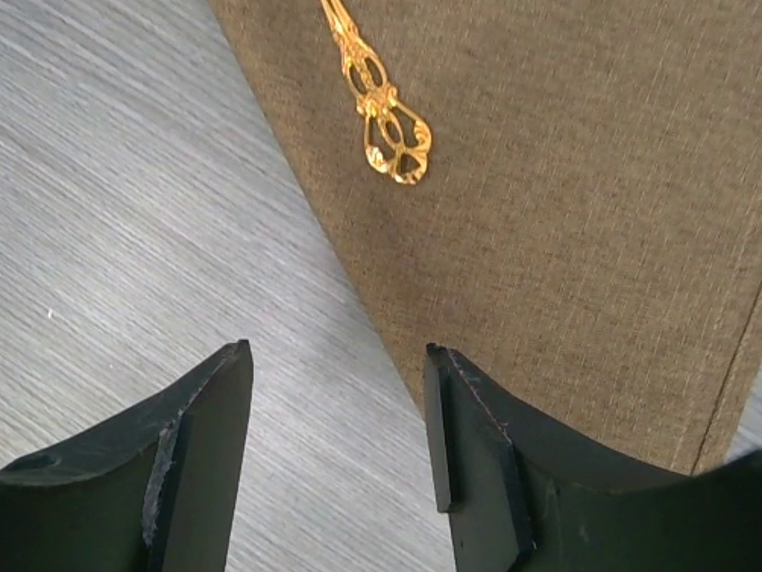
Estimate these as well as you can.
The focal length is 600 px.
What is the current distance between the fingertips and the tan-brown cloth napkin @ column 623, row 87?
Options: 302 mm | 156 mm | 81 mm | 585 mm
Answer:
156 mm
